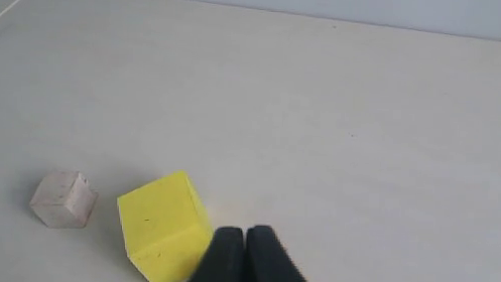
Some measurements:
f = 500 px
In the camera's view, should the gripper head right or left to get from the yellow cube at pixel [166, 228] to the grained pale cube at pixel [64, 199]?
left
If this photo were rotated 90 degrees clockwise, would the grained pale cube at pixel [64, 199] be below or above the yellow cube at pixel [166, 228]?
above
